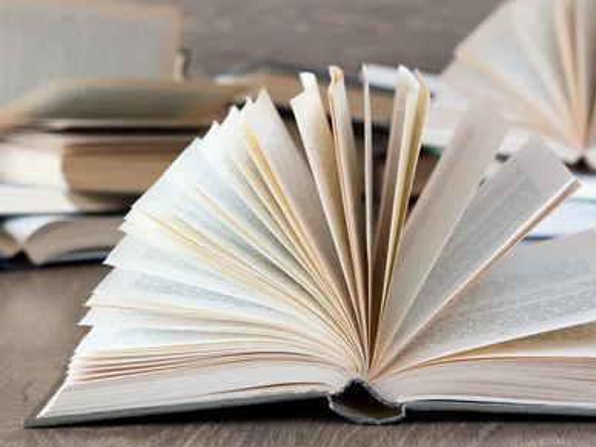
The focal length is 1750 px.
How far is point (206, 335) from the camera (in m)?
0.687
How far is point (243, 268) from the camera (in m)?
0.693
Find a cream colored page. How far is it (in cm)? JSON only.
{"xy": [349, 186], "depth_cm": 68.5}
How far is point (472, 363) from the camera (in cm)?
68.4
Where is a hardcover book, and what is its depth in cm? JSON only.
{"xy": [360, 281], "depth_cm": 68.3}
